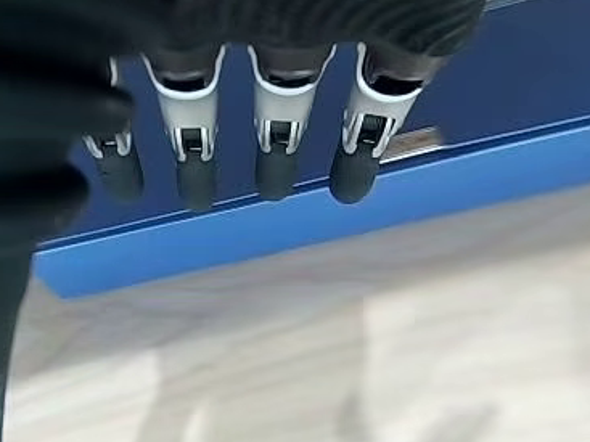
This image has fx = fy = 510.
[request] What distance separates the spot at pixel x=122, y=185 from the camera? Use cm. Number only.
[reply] 15
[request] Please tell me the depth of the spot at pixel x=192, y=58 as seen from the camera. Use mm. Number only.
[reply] 125
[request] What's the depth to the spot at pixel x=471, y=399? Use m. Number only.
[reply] 0.21
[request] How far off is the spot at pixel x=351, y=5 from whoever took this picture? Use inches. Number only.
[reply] 3
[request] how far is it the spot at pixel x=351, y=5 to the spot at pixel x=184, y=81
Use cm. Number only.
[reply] 6
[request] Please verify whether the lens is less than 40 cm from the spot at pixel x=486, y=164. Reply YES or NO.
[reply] YES.
